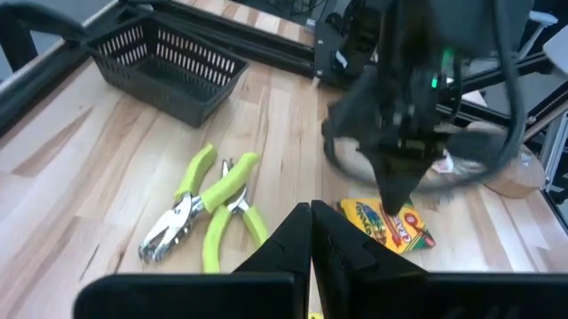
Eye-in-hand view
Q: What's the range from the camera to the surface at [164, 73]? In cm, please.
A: The surface at [164, 73] sits about 39.6 cm away.
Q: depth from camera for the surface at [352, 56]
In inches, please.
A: About 18.0 in from the camera.
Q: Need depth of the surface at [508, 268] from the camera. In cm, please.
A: It's 35.3 cm away.
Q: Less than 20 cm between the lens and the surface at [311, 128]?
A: No
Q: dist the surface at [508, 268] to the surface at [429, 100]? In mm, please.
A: Best guess: 261 mm.
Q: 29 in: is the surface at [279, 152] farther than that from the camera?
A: No
